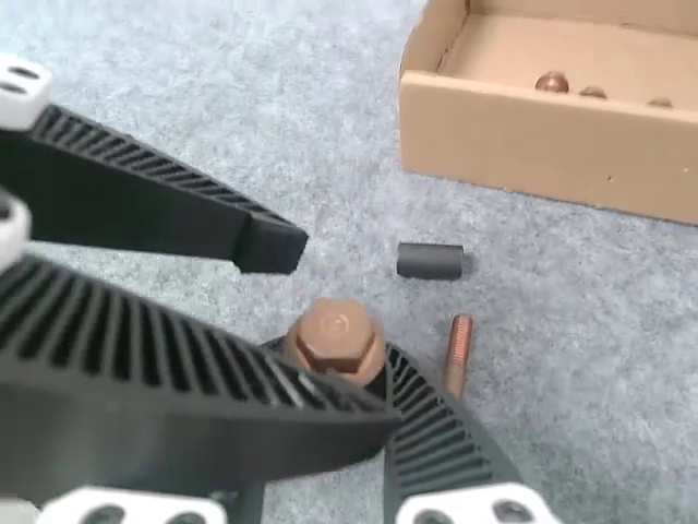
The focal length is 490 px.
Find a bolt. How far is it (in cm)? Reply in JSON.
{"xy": [553, 82], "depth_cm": 31.9}
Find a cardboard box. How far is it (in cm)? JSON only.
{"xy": [476, 122], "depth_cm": 26.9}
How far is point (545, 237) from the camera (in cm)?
27.6
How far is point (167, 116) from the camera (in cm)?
35.6
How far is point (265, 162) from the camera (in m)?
0.32
